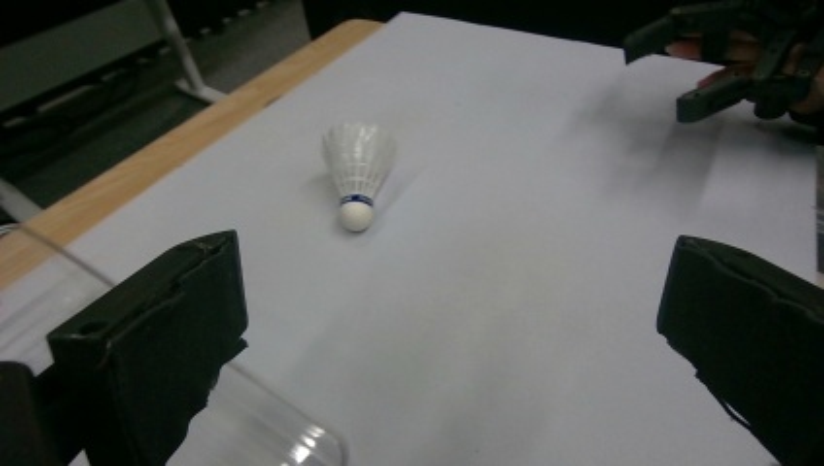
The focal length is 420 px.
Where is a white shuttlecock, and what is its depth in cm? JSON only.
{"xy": [358, 146], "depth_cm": 33.1}
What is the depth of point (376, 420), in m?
0.236
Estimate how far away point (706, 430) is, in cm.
22.4
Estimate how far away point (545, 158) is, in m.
0.378
